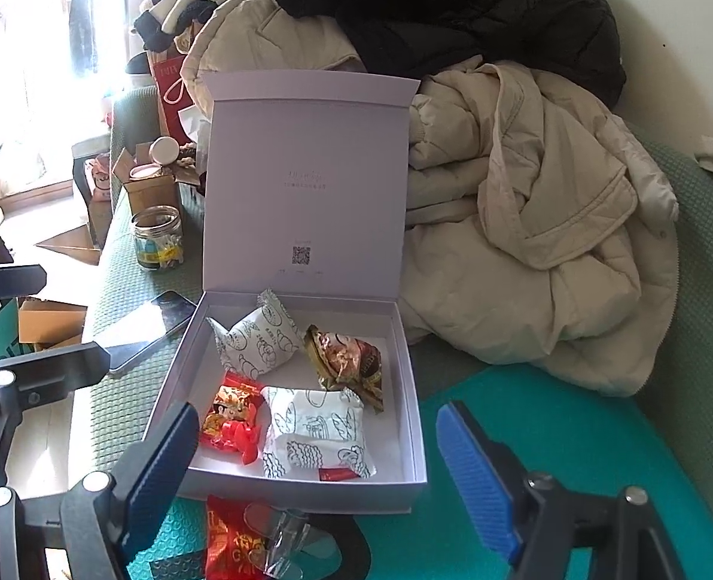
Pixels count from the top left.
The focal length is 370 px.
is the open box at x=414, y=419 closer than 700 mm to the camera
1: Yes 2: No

1

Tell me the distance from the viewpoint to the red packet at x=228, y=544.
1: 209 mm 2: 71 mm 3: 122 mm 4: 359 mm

1

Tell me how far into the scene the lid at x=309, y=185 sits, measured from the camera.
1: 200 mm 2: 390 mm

2

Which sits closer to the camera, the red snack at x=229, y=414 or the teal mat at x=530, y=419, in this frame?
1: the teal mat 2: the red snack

2

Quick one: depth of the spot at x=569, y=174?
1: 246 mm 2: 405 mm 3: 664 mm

2

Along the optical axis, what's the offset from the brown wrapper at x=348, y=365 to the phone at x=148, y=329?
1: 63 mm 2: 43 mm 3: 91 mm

1

